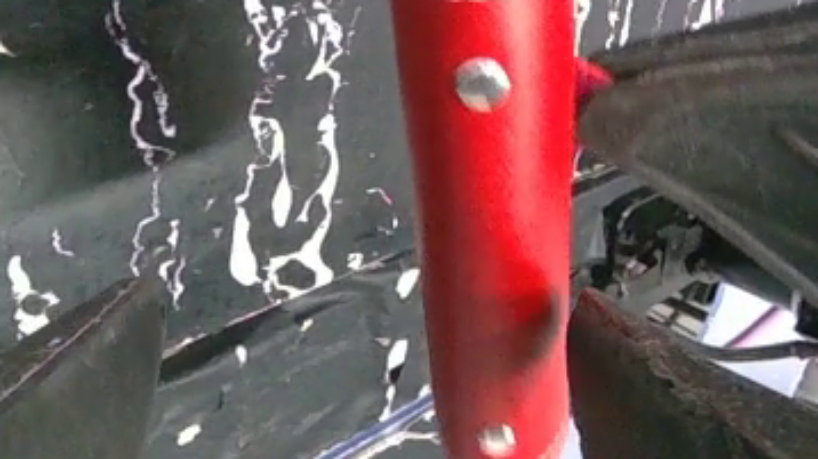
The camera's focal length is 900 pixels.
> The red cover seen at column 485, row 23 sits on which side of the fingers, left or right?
right
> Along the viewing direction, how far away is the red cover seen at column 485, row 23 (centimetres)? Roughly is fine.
11 centimetres
